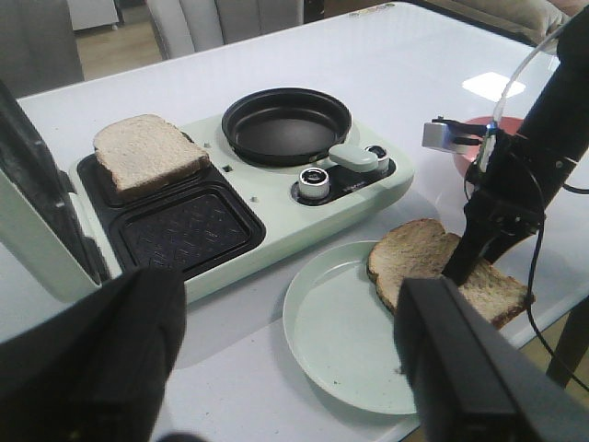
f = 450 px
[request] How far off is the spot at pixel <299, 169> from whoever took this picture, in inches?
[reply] About 20.7 in.
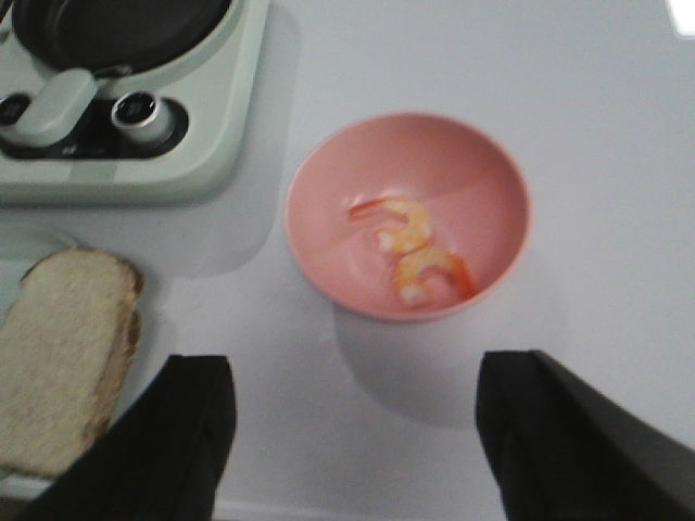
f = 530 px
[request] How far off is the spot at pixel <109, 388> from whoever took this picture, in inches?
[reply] About 11.9 in.
